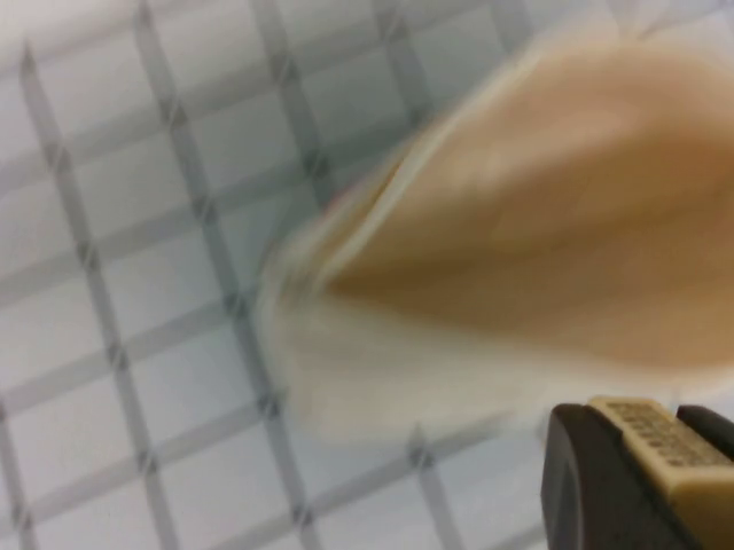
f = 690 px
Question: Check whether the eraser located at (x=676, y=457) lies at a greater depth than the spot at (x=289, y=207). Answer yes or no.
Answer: no

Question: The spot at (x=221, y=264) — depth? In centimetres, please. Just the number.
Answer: 28.6

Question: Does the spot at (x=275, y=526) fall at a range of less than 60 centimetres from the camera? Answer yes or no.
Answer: yes

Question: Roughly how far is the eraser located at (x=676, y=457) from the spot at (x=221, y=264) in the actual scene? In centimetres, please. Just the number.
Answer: 21.3

